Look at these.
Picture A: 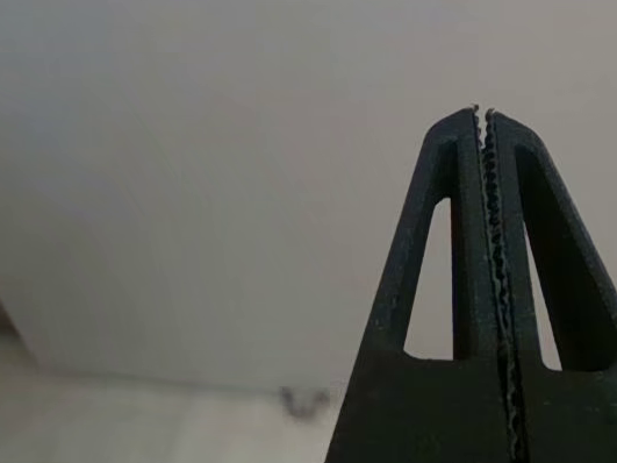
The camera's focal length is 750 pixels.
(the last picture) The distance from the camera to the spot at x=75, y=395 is nine hundred thirty-six millimetres.
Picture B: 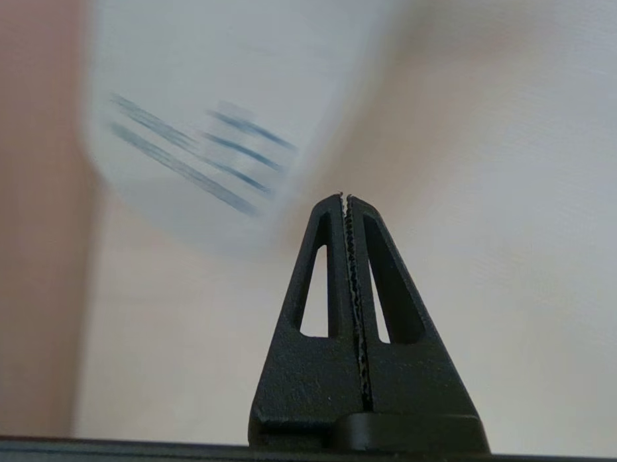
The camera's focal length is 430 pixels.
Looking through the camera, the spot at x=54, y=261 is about three hundred seventy-two millimetres away.
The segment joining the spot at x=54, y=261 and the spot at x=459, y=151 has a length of three hundred fifty-four millimetres.
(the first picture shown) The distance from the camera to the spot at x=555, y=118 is five hundred forty-four millimetres.
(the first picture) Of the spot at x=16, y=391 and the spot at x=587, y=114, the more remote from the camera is the spot at x=16, y=391.
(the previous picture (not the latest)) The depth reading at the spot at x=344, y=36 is five hundred thirty-two millimetres.
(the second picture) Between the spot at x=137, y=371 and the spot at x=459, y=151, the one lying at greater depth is the spot at x=137, y=371.
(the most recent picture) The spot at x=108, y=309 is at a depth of three hundred twelve millimetres.
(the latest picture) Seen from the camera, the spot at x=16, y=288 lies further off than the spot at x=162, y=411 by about sixty-six millimetres.
